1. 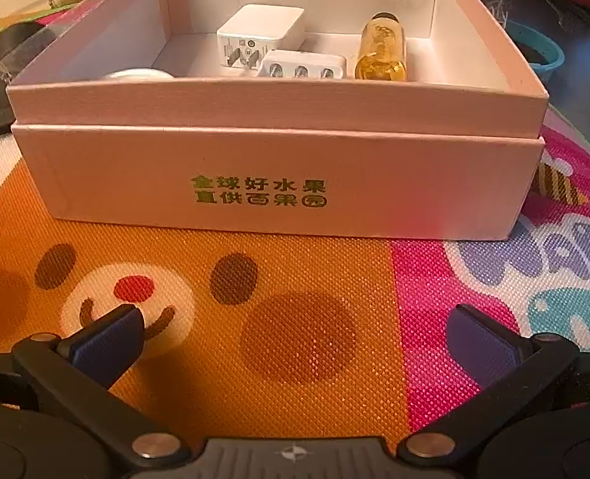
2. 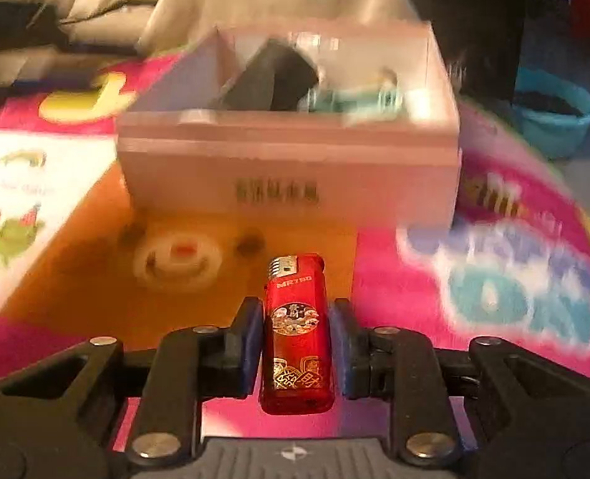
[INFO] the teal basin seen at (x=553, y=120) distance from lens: 44.0 in
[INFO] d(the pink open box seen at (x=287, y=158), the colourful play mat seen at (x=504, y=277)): 5.2 in
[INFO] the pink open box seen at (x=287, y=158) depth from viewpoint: 9.4 in
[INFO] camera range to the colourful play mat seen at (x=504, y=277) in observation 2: 9.0 in
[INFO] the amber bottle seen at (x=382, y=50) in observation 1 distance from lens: 9.2 in
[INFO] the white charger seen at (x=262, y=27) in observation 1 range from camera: 10.3 in
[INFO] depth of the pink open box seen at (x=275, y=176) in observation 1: 6.2 in
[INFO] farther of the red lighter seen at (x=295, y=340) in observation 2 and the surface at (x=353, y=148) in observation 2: The surface at (x=353, y=148) in observation 2
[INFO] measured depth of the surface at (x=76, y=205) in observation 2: 11.7 in
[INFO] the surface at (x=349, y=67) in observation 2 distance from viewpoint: 15.2 in
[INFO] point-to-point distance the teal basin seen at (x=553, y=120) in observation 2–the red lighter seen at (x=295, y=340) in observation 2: 49.8 in
